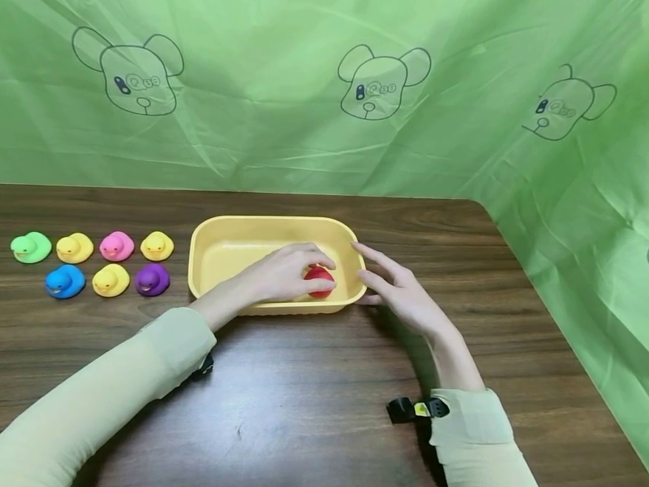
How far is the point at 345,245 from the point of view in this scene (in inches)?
21.68

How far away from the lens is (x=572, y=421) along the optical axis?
49.6cm

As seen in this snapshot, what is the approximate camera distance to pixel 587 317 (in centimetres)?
55.7

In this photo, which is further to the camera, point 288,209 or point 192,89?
point 288,209

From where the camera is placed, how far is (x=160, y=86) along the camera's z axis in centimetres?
41.5

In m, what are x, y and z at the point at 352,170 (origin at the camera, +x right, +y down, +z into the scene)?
(0.048, -0.142, 0.615)

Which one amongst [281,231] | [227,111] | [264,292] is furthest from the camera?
[281,231]

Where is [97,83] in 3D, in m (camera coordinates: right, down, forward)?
(-0.283, -0.222, 0.396)

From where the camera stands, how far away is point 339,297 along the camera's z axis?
52.3 cm

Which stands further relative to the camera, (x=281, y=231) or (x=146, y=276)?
(x=281, y=231)

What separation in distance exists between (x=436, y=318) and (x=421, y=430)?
0.158 m

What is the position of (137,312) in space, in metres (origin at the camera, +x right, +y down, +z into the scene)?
(-0.257, 0.105, 0.445)

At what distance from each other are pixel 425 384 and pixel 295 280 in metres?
0.235

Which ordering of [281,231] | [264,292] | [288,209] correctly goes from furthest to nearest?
1. [288,209]
2. [281,231]
3. [264,292]

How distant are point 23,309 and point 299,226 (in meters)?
0.403

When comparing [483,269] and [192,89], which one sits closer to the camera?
[192,89]

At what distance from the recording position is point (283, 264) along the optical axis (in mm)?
429

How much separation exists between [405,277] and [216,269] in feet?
0.917

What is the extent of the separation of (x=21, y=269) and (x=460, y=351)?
0.594 m

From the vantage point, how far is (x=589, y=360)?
56.4 cm

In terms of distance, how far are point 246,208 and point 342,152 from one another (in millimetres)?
197

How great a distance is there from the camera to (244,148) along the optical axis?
0.518m

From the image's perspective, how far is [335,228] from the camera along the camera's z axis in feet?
1.801
